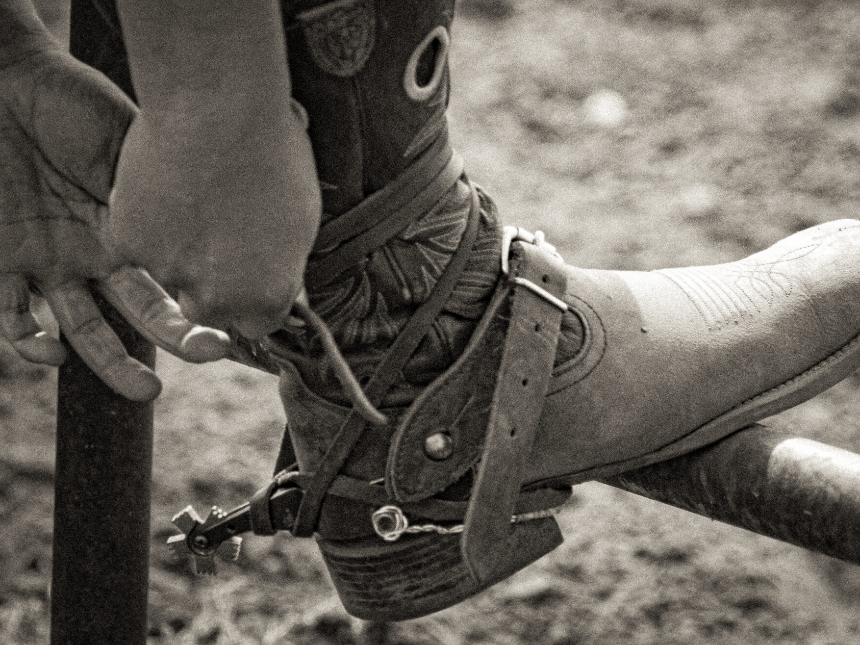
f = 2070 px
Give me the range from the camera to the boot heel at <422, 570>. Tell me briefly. It's roughly 899mm from the lens.
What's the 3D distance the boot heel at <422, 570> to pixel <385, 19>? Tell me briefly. Somewhere around 246mm.
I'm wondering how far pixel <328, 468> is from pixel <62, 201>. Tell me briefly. My estimate is 159mm.
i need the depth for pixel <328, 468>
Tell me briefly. The camera is 884mm from pixel <328, 468>.
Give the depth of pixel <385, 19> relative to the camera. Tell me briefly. The depth is 809mm.
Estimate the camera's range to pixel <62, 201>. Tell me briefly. Approximately 858mm.
